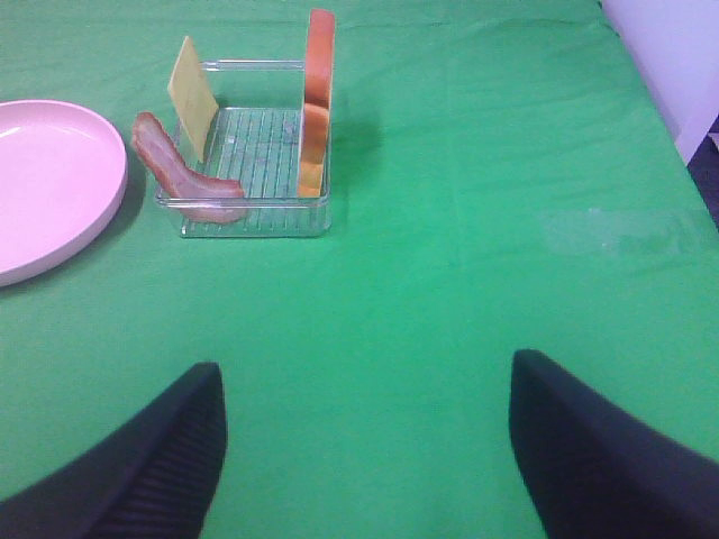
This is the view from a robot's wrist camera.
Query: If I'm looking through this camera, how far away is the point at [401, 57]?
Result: 0.634 meters from the camera.
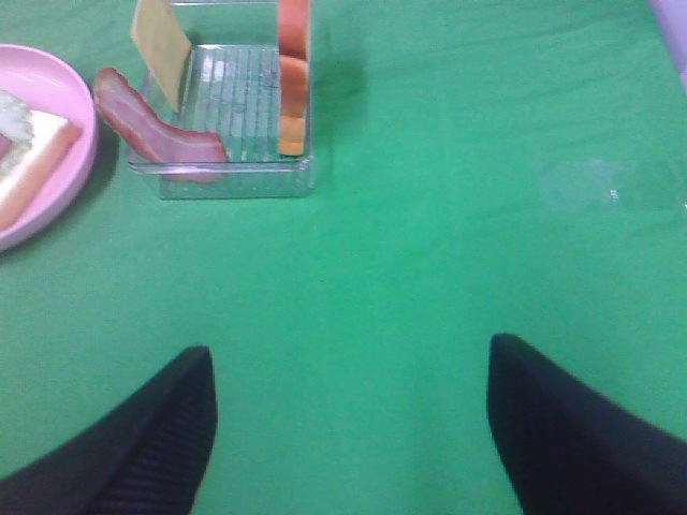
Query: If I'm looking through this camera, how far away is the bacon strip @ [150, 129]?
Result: 0.399 meters from the camera.
